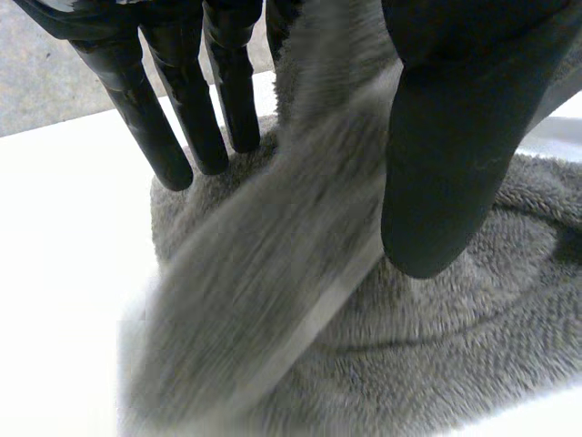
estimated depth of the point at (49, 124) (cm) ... 59
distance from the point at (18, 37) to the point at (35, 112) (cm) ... 11
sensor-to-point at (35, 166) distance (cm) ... 47
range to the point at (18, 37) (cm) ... 53
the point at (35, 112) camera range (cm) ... 58
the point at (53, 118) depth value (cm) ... 59
